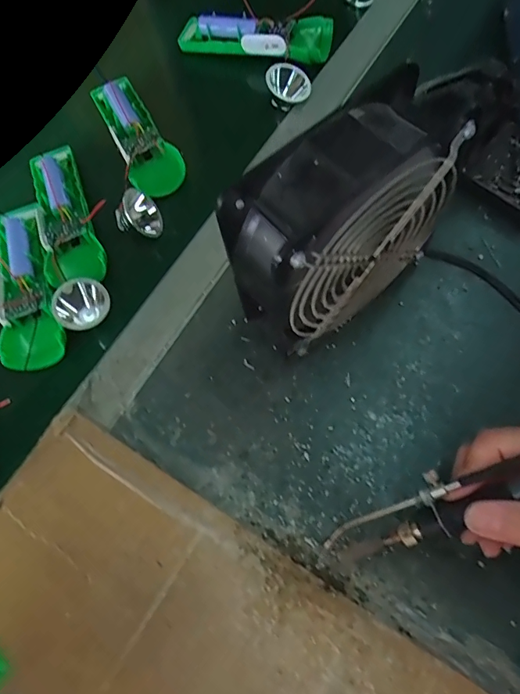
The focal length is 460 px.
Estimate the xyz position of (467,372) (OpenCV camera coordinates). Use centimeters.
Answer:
(15.1, 1.9, 33.8)

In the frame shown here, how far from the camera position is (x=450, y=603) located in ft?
0.939

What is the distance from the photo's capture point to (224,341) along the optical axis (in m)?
0.358

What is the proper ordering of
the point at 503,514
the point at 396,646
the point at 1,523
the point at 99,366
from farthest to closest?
the point at 99,366 > the point at 1,523 > the point at 396,646 > the point at 503,514

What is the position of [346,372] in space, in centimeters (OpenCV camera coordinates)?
(6.4, 1.9, 34.3)

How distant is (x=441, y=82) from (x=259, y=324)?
0.734 ft

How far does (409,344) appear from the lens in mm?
348

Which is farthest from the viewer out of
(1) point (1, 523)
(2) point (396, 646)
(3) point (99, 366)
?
(3) point (99, 366)

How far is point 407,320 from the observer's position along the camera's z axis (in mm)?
355

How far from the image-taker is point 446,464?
1.035ft

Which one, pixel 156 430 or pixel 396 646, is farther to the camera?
pixel 156 430

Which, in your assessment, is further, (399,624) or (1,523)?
(1,523)

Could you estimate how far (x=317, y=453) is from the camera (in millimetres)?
326

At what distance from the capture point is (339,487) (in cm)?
31.7

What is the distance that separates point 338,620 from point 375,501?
0.075 metres

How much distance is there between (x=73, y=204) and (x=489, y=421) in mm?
367

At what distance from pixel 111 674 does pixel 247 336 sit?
0.763 ft

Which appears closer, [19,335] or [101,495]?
[101,495]

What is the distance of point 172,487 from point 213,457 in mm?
34

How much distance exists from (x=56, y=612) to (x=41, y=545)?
0.138 ft

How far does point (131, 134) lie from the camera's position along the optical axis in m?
0.399

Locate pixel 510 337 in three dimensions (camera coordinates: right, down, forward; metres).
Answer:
(0.186, -0.007, 0.344)

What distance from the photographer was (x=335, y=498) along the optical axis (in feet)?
1.034
